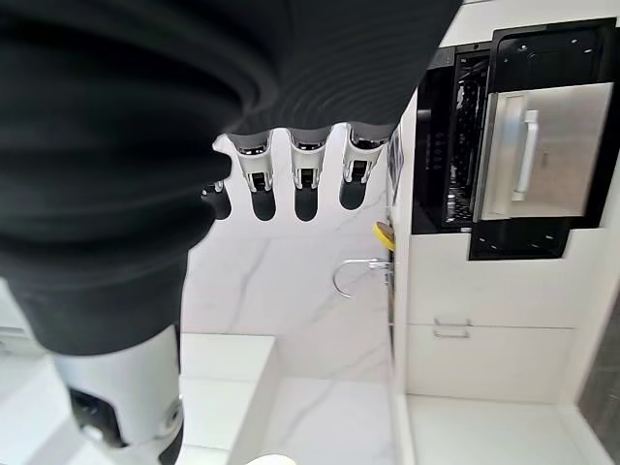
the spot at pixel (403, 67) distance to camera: 88 millimeters
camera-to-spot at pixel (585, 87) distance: 676 millimeters
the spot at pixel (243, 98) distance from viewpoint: 67 millimeters
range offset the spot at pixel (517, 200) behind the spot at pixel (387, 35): 737 millimeters
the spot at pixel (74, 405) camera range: 65 millimeters
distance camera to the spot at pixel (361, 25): 77 millimeters
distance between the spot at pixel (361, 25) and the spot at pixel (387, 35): 9 millimeters
